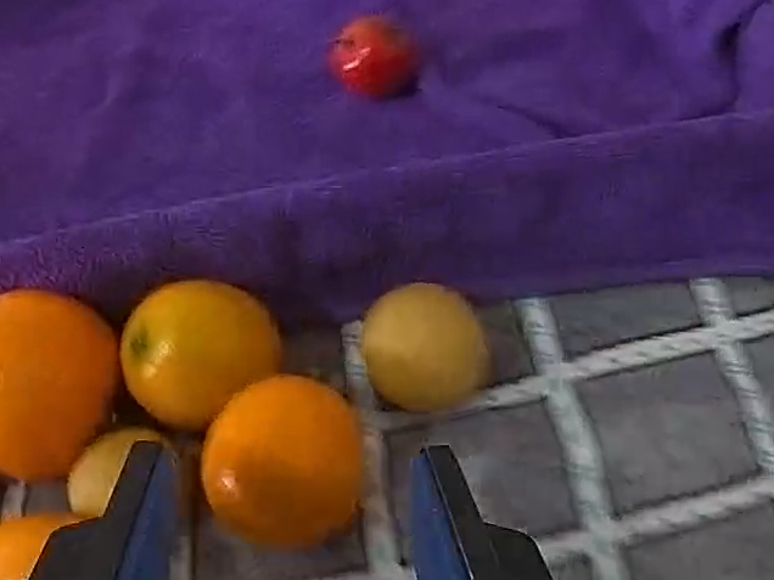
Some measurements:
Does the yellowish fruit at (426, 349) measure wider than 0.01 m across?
yes
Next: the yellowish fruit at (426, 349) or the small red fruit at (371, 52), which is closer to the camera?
yellowish fruit
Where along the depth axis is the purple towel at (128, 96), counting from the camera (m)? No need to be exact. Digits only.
0.25
